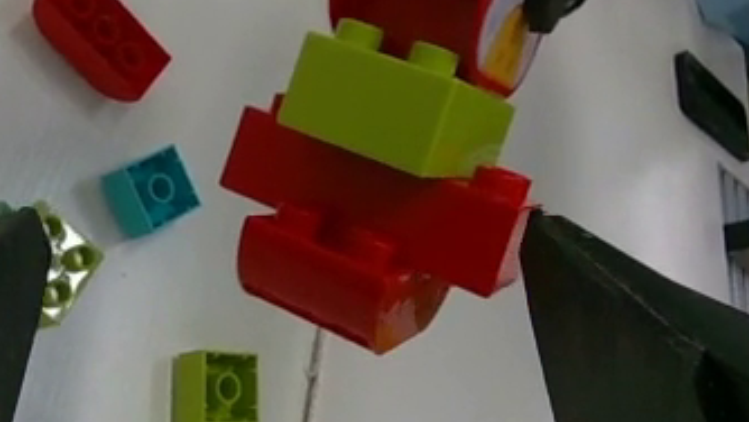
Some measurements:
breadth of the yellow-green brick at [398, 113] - 2.3 centimeters
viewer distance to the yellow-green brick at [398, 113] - 16.2 centimeters
